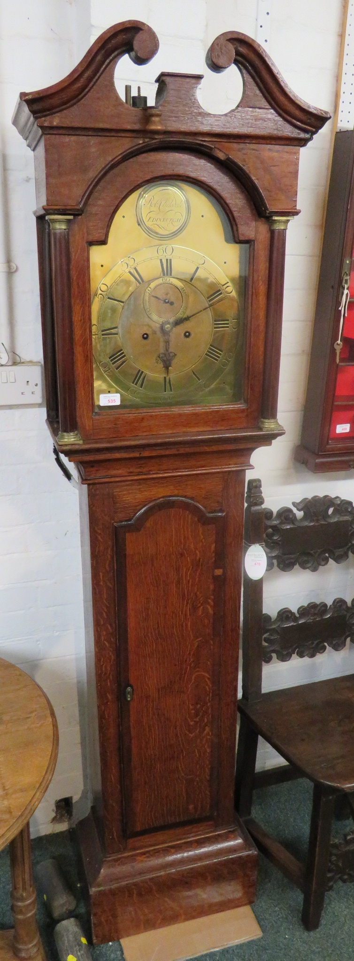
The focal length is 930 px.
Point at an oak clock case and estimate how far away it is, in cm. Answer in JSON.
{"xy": [162, 438], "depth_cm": 193.2}
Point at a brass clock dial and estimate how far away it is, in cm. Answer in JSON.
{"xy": [167, 327], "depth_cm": 188.8}
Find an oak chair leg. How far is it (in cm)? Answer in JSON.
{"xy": [319, 855], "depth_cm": 229.0}
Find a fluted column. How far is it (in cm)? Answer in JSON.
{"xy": [63, 328], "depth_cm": 180.3}
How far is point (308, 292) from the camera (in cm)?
237.9
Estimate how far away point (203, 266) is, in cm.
187.6
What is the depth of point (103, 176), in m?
1.745
